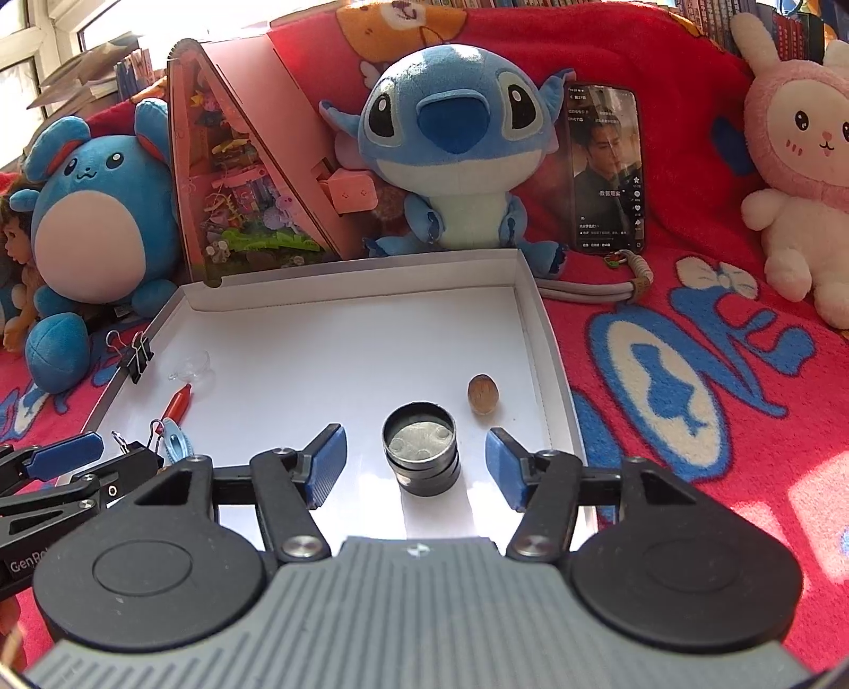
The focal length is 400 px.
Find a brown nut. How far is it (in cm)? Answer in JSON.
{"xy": [482, 386], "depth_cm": 21.4}
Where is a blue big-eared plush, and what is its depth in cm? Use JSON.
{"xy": [107, 187], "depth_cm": 26.2}
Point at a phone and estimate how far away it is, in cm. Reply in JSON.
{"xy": [603, 120], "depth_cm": 29.3}
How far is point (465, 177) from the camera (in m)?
0.258
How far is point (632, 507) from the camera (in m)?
0.065
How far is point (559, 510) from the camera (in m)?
0.068
